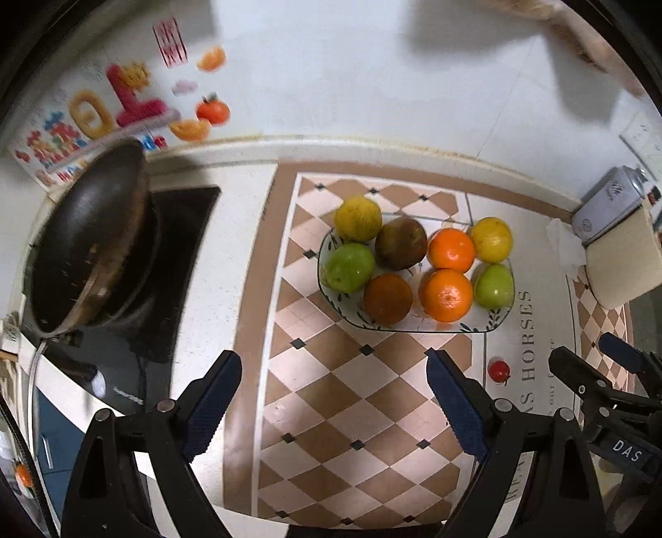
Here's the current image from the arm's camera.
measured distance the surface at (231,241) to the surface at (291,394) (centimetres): 22.8
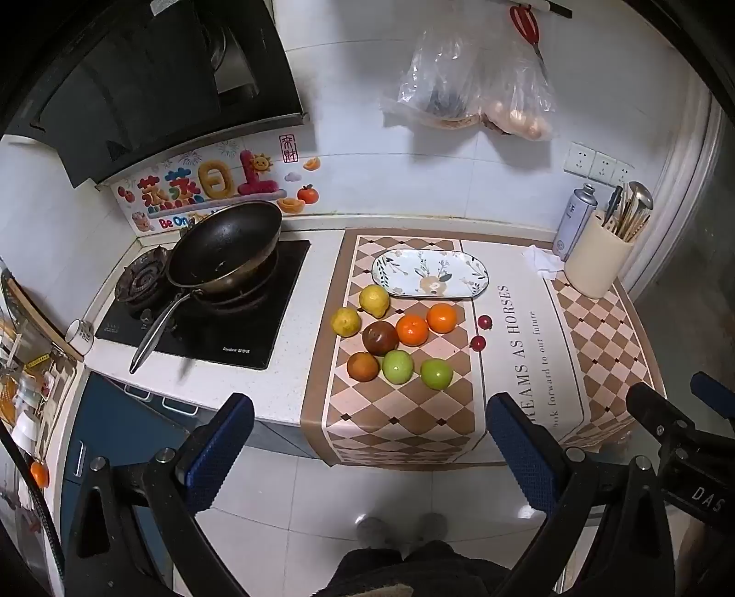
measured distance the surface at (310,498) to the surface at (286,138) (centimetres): 129.1
